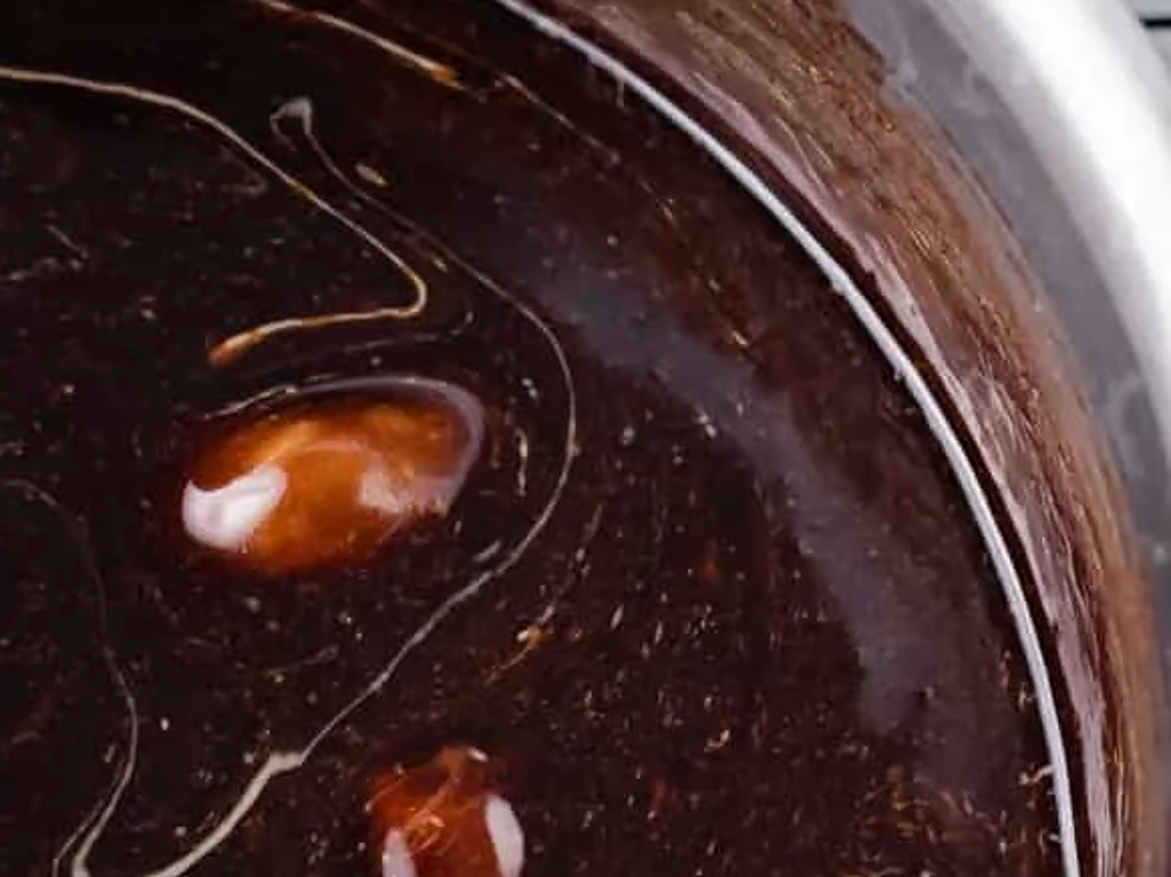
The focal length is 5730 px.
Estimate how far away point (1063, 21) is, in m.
0.395
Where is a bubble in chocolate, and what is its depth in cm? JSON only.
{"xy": [328, 475], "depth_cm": 42.8}
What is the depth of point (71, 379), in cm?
43.0
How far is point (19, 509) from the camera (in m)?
0.427
